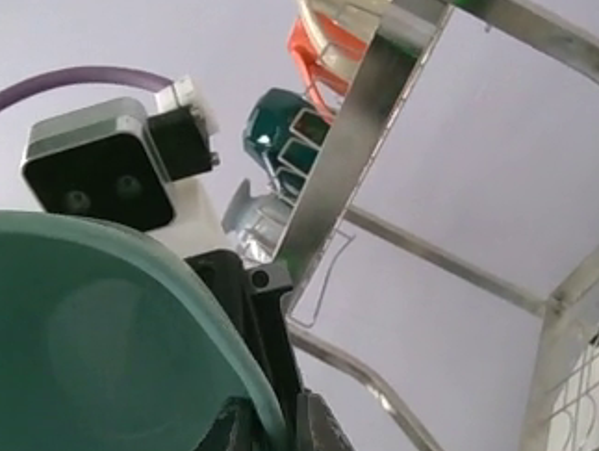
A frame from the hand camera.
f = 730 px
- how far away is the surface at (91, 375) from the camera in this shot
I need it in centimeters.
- 16.1 centimeters
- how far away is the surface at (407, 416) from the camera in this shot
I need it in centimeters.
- 67.6 centimeters
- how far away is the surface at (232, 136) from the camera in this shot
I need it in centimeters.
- 94.6 centimeters
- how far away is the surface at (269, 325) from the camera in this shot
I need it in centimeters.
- 24.1 centimeters
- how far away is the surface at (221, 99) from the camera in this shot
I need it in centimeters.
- 94.9 centimeters
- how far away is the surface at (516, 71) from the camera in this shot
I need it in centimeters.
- 94.5 centimeters
